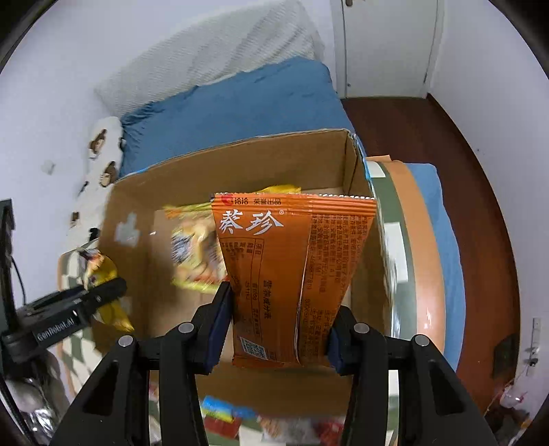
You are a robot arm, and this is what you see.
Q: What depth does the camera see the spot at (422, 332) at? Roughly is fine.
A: 19 cm
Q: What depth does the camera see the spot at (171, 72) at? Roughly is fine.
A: 99 cm
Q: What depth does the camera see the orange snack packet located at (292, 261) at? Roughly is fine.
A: 8 cm
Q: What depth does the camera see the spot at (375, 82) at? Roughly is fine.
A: 128 cm
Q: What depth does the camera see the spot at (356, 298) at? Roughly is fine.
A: 21 cm
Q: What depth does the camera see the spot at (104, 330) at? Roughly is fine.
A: 21 cm
